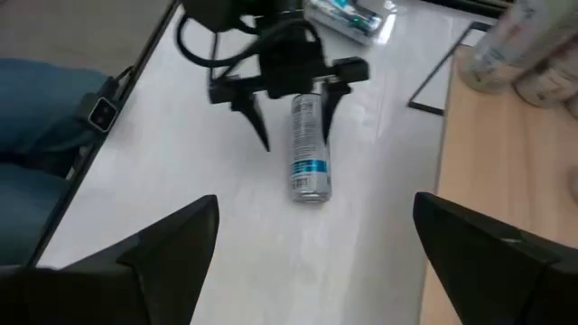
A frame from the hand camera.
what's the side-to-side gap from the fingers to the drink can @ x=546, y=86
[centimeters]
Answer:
It comes to 26.1 centimetres right.
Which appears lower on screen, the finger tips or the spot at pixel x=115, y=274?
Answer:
The spot at pixel x=115, y=274 is lower in the picture.
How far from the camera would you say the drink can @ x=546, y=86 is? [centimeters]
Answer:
30.1 centimetres or so.
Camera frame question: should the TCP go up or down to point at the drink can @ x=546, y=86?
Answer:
Shift up, then it points at the drink can @ x=546, y=86.
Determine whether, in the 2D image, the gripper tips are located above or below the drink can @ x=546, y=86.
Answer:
The gripper tips appear below the drink can @ x=546, y=86 in the 2D image.
